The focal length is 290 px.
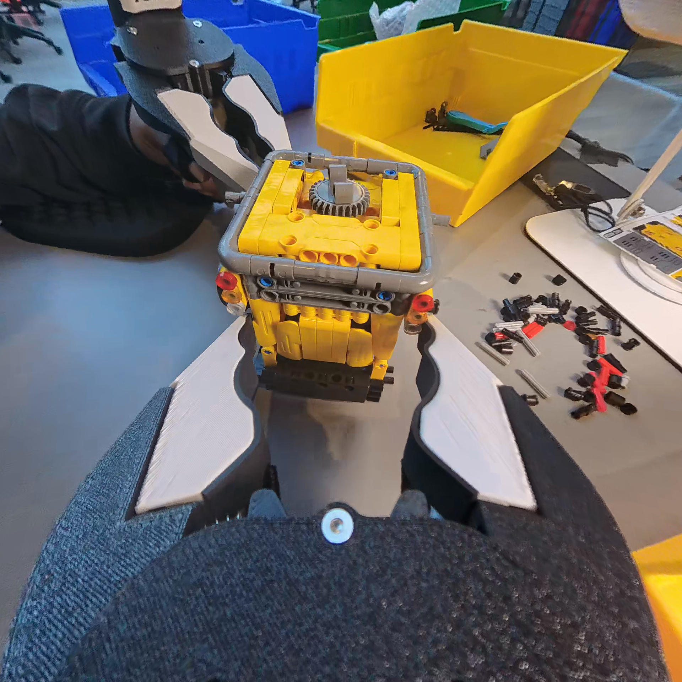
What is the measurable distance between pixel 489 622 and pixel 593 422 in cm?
20.6

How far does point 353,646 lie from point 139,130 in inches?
13.68

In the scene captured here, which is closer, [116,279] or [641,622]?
[641,622]

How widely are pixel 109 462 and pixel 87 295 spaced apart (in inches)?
9.68

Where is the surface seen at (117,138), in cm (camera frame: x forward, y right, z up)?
(25.3, -19.8, 17.9)

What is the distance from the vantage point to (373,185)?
14.2 centimetres

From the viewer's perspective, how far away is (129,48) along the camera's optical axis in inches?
7.16

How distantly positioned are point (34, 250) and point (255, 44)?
35.9 cm

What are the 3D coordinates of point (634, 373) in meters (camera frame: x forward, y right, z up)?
(0.209, 0.214, -0.024)

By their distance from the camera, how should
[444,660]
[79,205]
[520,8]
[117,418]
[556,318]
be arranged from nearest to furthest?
1. [444,660]
2. [117,418]
3. [556,318]
4. [79,205]
5. [520,8]

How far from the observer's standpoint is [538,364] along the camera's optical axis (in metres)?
0.212

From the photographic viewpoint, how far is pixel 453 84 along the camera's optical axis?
17.57 inches

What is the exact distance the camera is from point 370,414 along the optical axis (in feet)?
0.617

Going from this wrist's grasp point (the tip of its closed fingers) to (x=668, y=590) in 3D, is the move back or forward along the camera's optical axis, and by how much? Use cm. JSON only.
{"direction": "back", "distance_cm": 5.3}

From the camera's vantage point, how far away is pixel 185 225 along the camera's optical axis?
28.0cm

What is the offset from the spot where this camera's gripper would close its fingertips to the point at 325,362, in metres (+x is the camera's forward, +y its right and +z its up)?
(0.009, -0.009, -0.027)

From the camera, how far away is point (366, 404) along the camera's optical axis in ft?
0.631

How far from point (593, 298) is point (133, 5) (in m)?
0.404

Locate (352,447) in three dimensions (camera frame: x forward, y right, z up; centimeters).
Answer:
(17.6, 0.7, -6.6)

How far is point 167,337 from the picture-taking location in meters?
0.219

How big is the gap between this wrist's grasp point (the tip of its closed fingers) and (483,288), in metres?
0.166

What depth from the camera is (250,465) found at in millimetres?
68

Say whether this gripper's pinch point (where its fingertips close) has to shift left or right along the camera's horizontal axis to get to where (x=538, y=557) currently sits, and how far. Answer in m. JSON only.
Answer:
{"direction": "right", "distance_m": 0.035}

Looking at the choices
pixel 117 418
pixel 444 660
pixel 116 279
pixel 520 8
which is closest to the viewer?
pixel 444 660

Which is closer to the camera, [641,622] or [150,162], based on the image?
[641,622]

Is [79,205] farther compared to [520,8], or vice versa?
[520,8]

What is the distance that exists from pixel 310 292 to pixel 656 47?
590.3 centimetres
